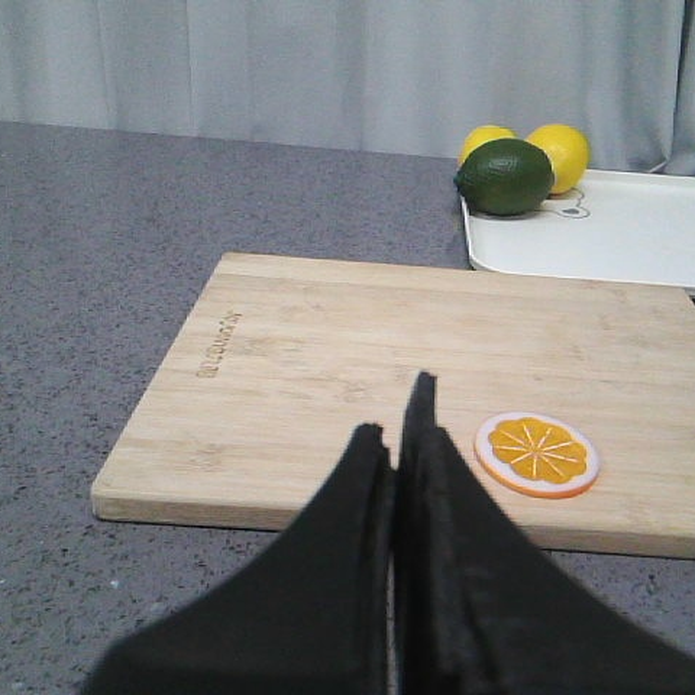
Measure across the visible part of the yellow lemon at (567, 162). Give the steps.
Real size ≈ 6.1 cm
Edges: (550, 125), (577, 183)
Size in the image = √((577 - 550)² + (183 - 125)²) = 64 px
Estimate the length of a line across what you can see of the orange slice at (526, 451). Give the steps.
Real size ≈ 5.8 cm
Edges: (476, 435), (597, 475)
Size in the image = √((597 - 476)² + (475 - 435)²) = 127 px
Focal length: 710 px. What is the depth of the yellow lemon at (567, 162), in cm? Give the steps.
Depth = focal length · real size / size in the image = 710 · 6.1 / 64 = 67.7 cm
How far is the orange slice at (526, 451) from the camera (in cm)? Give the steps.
Depth = focal length · real size / size in the image = 710 · 5.8 / 127 = 32.4 cm
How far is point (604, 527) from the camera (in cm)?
30.4
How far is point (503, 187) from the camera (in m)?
0.611
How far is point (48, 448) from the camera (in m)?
0.340
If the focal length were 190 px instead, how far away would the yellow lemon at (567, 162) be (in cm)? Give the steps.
Depth = focal length · real size / size in the image = 190 · 6.1 / 64 = 18.1 cm
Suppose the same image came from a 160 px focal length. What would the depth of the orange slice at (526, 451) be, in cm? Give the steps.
Depth = focal length · real size / size in the image = 160 · 5.8 / 127 = 7.3 cm
